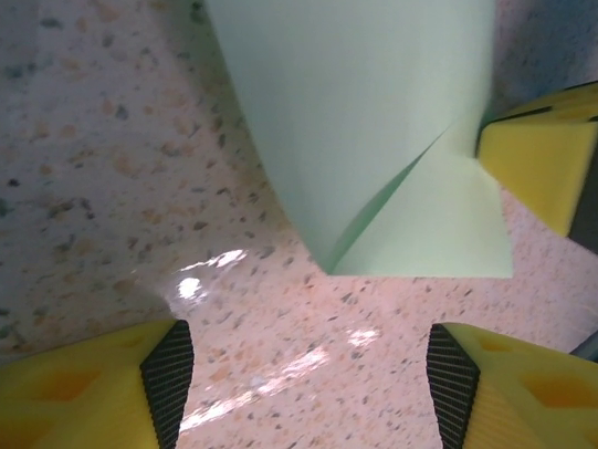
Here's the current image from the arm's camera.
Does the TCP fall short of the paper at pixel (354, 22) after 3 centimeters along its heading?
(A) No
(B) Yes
(B)
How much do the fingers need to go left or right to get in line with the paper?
Right: 1.0 centimeters
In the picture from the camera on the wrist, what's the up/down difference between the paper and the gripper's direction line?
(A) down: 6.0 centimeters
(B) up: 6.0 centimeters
(B)
